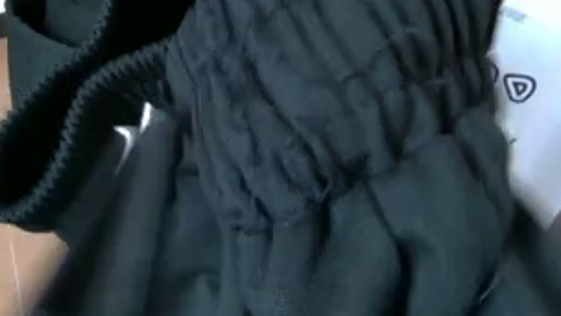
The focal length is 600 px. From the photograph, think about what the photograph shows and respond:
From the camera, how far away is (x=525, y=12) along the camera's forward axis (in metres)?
0.601

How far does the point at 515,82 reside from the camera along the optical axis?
644 mm

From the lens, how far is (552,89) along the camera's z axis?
64.7 centimetres

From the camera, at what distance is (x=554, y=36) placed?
0.612 meters
